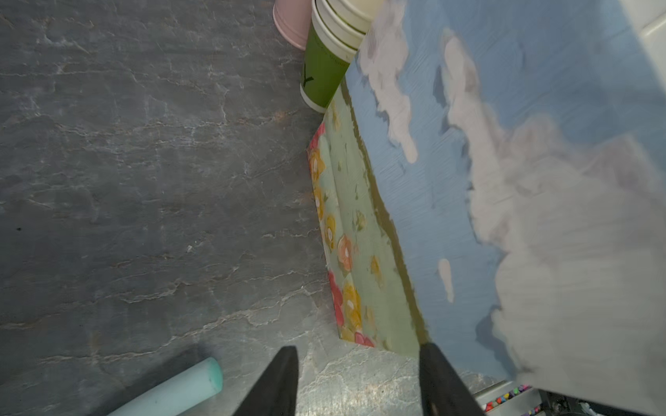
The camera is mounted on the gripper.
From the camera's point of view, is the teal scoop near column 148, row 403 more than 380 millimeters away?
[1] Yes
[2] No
[2] No
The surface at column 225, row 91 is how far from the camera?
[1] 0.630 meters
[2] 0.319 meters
[2] 0.319 meters
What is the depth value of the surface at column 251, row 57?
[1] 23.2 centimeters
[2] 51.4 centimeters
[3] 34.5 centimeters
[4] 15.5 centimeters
[3] 34.5 centimeters
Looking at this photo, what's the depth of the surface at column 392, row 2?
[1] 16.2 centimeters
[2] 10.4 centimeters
[1] 16.2 centimeters
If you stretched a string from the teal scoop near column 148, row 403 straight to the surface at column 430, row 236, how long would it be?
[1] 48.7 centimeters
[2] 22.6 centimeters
[2] 22.6 centimeters
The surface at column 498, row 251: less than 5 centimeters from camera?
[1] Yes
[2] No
[2] No
